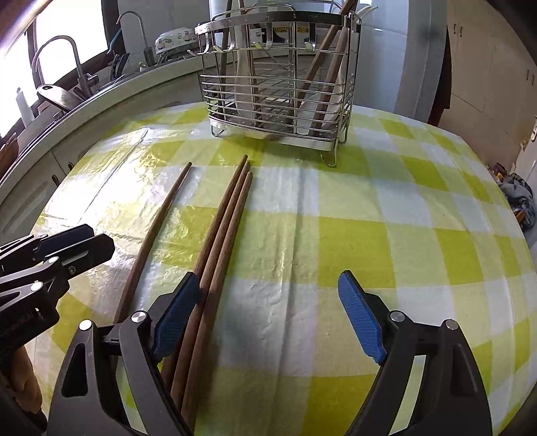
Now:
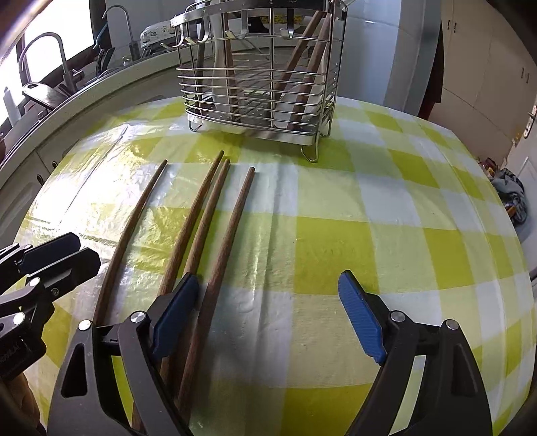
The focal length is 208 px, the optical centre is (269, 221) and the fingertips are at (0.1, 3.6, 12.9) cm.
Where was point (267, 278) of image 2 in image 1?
[293, 272]
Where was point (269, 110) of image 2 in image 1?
[290, 117]
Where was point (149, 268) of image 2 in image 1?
[177, 263]
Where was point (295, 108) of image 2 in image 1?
[316, 116]
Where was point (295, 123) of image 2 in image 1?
[315, 129]
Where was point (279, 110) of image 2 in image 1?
[300, 117]
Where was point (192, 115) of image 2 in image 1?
[215, 120]
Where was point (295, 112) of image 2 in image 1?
[316, 119]
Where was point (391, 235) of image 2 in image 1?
[406, 235]
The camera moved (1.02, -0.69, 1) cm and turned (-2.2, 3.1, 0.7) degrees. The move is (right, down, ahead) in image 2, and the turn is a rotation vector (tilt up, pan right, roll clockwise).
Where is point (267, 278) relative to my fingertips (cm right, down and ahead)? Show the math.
In image 1: (293, 272)
Lens distortion: small
Without the rotation = (293, 272) rotated by (2.2, -3.1, -0.7) degrees = (282, 263)
Disparity in x = 282 - 267 = 15 px
Pixels from centre = 282 - 269 = 13 px
Depth = (focal length * move right - pixels from centre * move ahead) / disparity = (208 * 1.02 - 13 * 1) / 15 = (212.16 - 13) / 15 = 199.16 / 15 = 13.3 cm
Right of the camera = (x - centre x) * depth / focal length = (267 - 269) * 13.3 / 208 = -0.1 cm
Down from the camera = (y - centre y) * depth / focal length = (278 - 221) * 13.3 / 208 = 3.6 cm
From the fingertips = (right, down, depth) - fingertips = (-0.1, 3.6, 13.3) - (0.1, 3.6, 12.9) = (-0.2, 0.0, 0.4) cm
Between the fingers? yes
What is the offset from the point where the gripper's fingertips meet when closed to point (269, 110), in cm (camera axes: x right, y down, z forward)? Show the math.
In image 1: (290, 117)
Lens distortion: too large to triangulate
Estimated depth: about 16.4 cm
Right of the camera: about -0.1 cm
Down from the camera: about -9.8 cm
From the fingertips = (right, down, depth) - fingertips = (-0.1, -9.8, 16.4) - (0.1, 3.6, 12.9) = (-0.2, -13.4, 3.5) cm
Between the fingers? no
